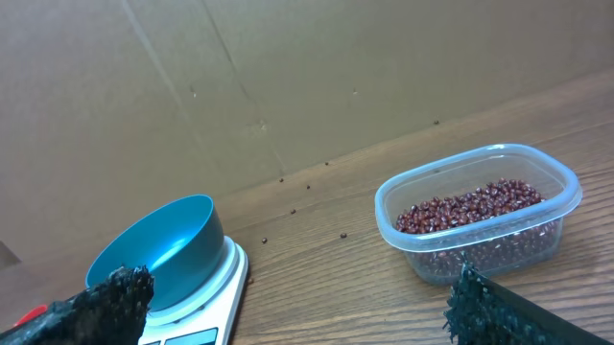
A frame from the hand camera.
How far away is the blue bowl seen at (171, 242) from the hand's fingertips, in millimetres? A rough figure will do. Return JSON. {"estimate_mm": 421}
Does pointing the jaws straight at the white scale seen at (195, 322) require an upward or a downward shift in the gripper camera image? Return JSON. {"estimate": "down"}
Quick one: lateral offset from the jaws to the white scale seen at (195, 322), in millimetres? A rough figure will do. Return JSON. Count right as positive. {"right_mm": -122}
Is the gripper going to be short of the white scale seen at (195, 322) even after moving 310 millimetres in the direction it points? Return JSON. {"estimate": false}
